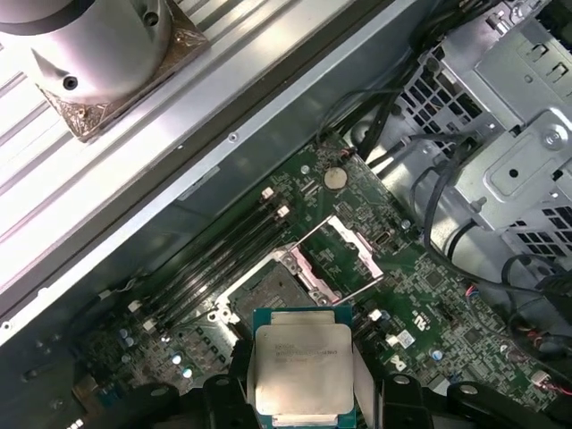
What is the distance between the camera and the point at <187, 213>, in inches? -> Maybe 9.6 inches.
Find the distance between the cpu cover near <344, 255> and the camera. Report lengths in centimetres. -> Roughly 31.1 centimetres.
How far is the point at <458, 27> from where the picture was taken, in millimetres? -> Around 240 millimetres.
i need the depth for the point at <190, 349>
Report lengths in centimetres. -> I'd say 30.7 centimetres.
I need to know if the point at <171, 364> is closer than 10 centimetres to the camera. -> nope
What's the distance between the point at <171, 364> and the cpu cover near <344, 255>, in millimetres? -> Around 178 millimetres.
